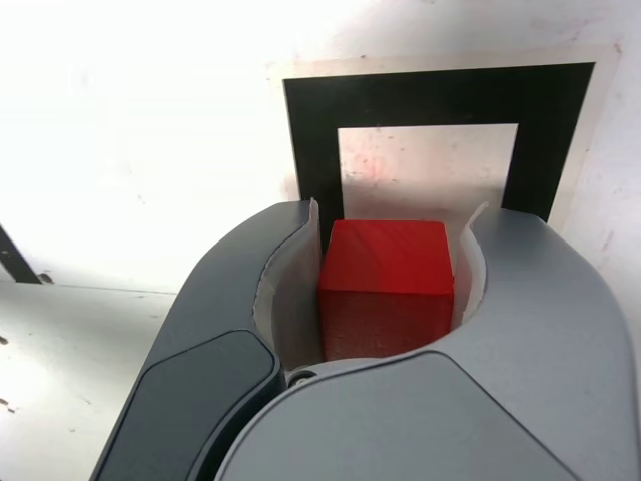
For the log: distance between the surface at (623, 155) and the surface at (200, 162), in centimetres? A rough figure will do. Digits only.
16
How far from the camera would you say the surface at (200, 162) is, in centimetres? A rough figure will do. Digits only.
16
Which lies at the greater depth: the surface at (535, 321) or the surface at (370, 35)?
surface at (370, 35)
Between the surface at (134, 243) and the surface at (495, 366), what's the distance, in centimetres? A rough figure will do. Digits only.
19
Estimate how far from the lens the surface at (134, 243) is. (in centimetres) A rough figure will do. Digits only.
20
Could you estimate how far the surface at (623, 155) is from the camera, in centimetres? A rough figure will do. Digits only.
13
